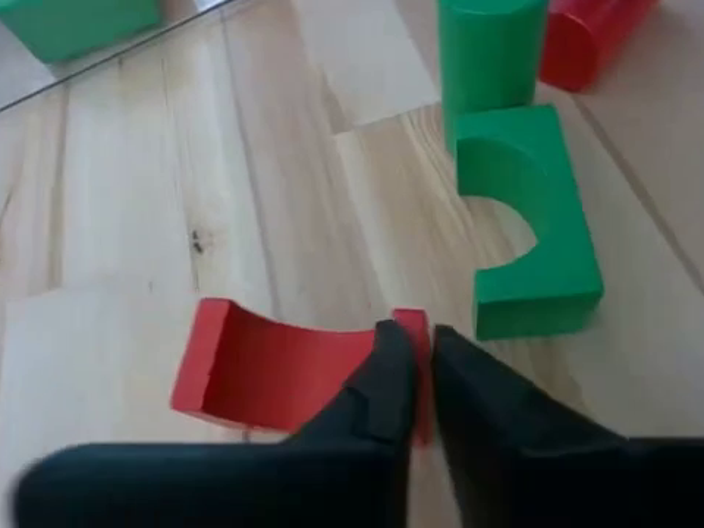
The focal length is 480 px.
**Question:** How far would I have to move to get from the red arch block at (270, 373) to the green arch at (533, 220) in a straight line? (Unit: mm) Return JSON.
**Answer:** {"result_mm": 79}

**Question:** Relative to the camera, is the surface at (8, 82) nearer than the green arch at (533, 220)? Return JSON.
**Answer:** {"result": false}

**Question:** What's the distance to the surface at (335, 424) from the camera position? (Unit: mm) Return JSON.
**Answer:** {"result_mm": 63}

**Question:** What depth does the camera see the red arch block at (270, 373) at? (Unit: mm) Return JSON.
**Answer:** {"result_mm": 106}

**Question:** At what distance from the camera does the surface at (605, 55) appear? (Unit: mm) Return JSON.
**Answer:** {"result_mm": 143}

